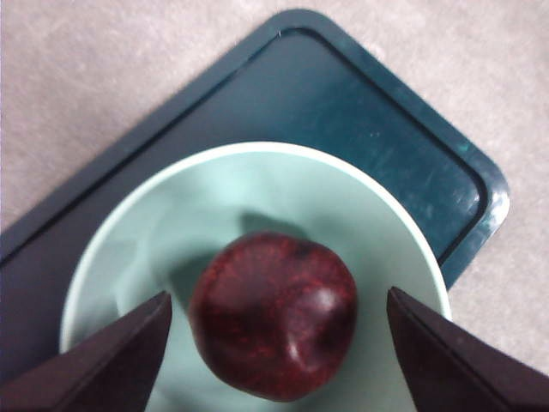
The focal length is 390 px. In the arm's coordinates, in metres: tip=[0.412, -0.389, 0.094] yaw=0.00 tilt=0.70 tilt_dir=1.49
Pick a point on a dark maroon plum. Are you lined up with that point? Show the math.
Dark maroon plum: pixel (274, 318)
Where the gripper would land if lowered straight down: (284, 300)
Error right in the image ≈ -0.003 m
Error up in the image ≈ -0.005 m
Image right, in the arm's axes = (cos(yaw), sin(yaw)) = (cos(0.00), sin(0.00)) = (1.000, 0.000)
Image up, in the arm's axes = (-sin(yaw), cos(yaw)) = (0.000, 1.000)
Move = error right × image right + error up × image up = -0.003 × (1.000, 0.000) + (-0.005) × (0.000, 1.000) = (-0.003, -0.005) m
Goal = tip + move = (0.412, -0.389) + (-0.003, -0.005) = (0.409, -0.394) m
Distance to move = √((-0.003)² + (-0.005)²) = 0.006 m
Lined up (within 0.02 m)? 0.006 < 0.02, so yes
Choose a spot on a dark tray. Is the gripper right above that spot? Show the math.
Dark tray: pixel (343, 95)
Where the gripper would land if lowered straight down: (284, 300)
Error right in the image ≈ 0.037 m
Error up in the image ≈ 0.114 m
Image right, in the arm's axes = (cos(yaw), sin(yaw)) = (cos(0.00), sin(0.00)) = (1.000, 0.000)
Image up, in the arm's axes = (-sin(yaw), cos(yaw)) = (0.000, 1.000)
Move = error right × image right + error up × image up = 0.037 × (1.000, 0.000) + 0.114 × (0.000, 1.000) = (0.037, 0.114) m
Goal = tip + move = (0.412, -0.389) + (0.037, 0.114) = (0.449, -0.275) m
Distance to move = √(0.037² + 0.114²) = 0.120 m
Lined up (within 0.02 m)? 0.120 ≥ 0.02, so no
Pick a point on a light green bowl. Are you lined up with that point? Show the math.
Light green bowl: pixel (256, 171)
Where the gripper would land if lowered straight down: (284, 300)
Error right in the image ≈ -0.009 m
Error up in the image ≈ 0.053 m
Image right, in the arm's axes = (cos(yaw), sin(yaw)) = (cos(0.00), sin(0.00)) = (1.000, 0.000)
Image up, in the arm's axes = (-sin(yaw), cos(yaw)) = (0.000, 1.000)
Move = error right × image right + error up × image up = -0.009 × (1.000, 0.000) + 0.053 × (0.000, 1.000) = (-0.009, 0.053) m
Goal = tip + move = (0.412, -0.389) + (-0.009, 0.053) = (0.403, -0.336) m
Distance to move = √((-0.009)² + 0.053²) = 0.054 m
Lined up (within 0.02 m)? 0.054 ≥ 0.02, so no
